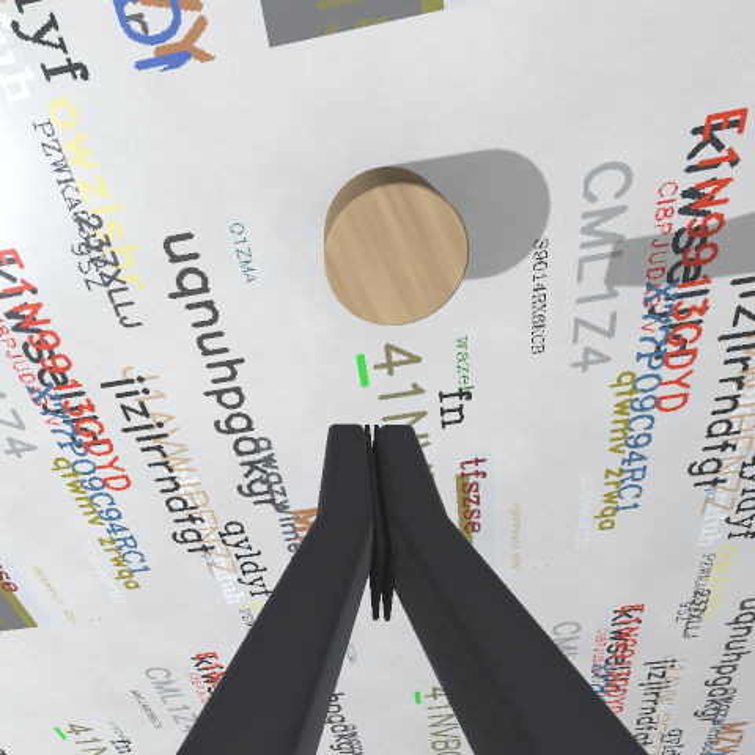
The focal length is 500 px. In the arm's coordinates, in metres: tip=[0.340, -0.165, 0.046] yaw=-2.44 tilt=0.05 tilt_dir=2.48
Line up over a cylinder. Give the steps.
Cylinder: at (394, 247)
Where the gripper would land: (351, 296)
Gap right in the picture: about 0.010 m
Gap up in the picture: about 0.029 m
Picture right, in the arm's axes = (cos(yaw), sin(yaw)) = (cos(-2.44), sin(-2.44)) = (-0.764, -0.645)
Picture up, in the arm's axes = (-sin(yaw), cos(yaw)) = (0.645, -0.764)
Move = gap right * picture right + gap up * picture up = 0.010 * (-0.764, -0.645) + 0.029 * (0.645, -0.764) = (0.011, -0.029) m
New position = tip + move = (0.340, -0.165) + (0.011, -0.029) = (0.351, -0.194) m
Length of the move = sqrt(0.011^2 + (-0.029)^2) = 0.031 m
Lined up to begin with (within 0.02 m)? 0.031 >= 0.02, so no
